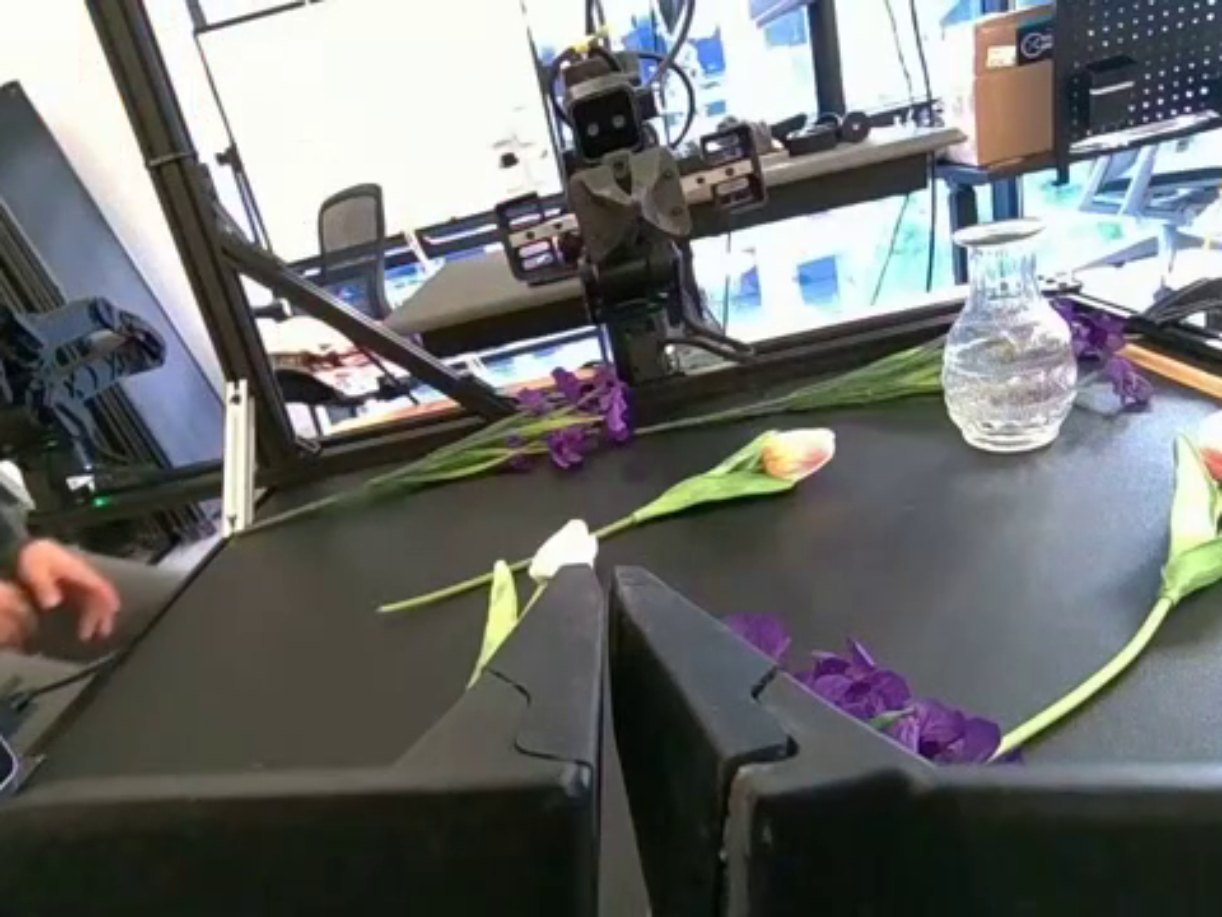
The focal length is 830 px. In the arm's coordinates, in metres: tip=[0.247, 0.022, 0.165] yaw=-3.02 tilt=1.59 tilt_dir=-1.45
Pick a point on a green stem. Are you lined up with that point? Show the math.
Green stem: at (1039, 724)
Where the gripper would land if lowered vertically: below the picture
Error right in the picture ≈ 0.143 m
Error up in the picture ≈ 0.167 m
Picture right, in the arm's axes = (cos(yaw), sin(yaw)) = (cos(-3.02), sin(-3.02)) = (-0.993, -0.121)
Picture up, in the arm's axes = (-sin(yaw), cos(yaw)) = (0.121, -0.993)
Move = error right × picture right + error up × picture up = 0.143 × (-0.993, -0.121) + 0.167 × (0.121, -0.993) = (-0.122, -0.183) m
Target = tip + move = (0.247, 0.022) + (-0.122, -0.183) = (0.125, -0.161) m
Length of the move = √((-0.122)² + (-0.183)²) = 0.220 m
Lined up (within 0.02 m)? 0.220 ≥ 0.02, so no
